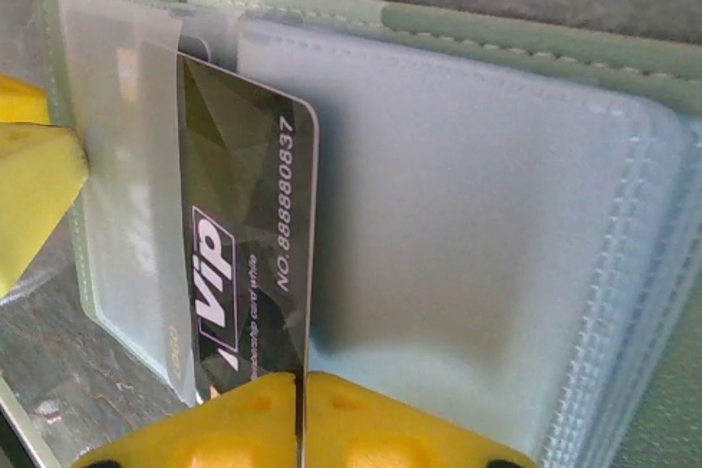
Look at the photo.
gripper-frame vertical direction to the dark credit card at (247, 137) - up
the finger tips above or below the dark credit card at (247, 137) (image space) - below
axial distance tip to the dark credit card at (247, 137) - 16 mm
